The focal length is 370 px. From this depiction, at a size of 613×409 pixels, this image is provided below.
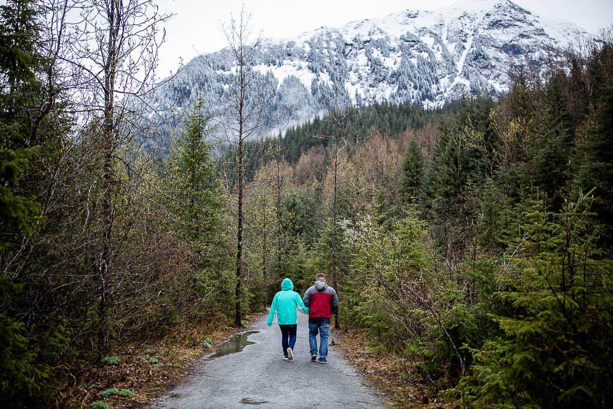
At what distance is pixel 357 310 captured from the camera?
14.5 meters

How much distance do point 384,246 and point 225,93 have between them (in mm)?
10208

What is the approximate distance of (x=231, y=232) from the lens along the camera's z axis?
59.4ft

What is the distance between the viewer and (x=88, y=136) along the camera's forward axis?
6020 millimetres

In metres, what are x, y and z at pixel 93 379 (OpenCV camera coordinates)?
(-3.59, 2.95, 6.18)

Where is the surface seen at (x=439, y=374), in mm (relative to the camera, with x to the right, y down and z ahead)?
(2393, 3055, 6578)

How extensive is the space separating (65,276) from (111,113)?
10.1ft

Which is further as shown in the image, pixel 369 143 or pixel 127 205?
pixel 369 143

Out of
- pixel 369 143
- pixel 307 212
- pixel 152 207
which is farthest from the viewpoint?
pixel 369 143

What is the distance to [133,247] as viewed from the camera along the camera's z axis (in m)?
7.77

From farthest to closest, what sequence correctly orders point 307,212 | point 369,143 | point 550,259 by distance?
point 369,143
point 307,212
point 550,259

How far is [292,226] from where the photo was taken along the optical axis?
35.5 meters

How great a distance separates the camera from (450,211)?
107 ft

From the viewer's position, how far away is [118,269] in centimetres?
711

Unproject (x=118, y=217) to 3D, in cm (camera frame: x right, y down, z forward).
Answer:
(-385, 27, 748)

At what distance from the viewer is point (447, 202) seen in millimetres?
33781

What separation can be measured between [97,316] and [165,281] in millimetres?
2362

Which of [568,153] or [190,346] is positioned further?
[568,153]

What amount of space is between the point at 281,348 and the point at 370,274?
359 cm

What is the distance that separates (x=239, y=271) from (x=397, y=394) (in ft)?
36.3

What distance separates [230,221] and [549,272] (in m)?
15.6

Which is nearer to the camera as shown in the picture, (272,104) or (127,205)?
(127,205)

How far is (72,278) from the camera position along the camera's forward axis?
18.6 feet
